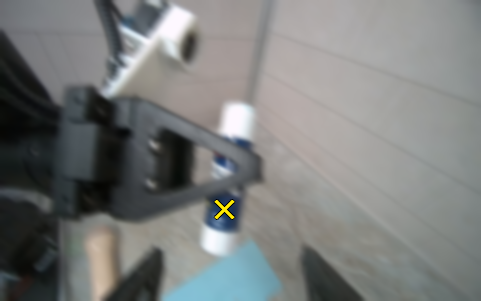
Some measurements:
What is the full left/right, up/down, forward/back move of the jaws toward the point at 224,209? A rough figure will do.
Move 0 cm left, 1 cm up and 2 cm forward.
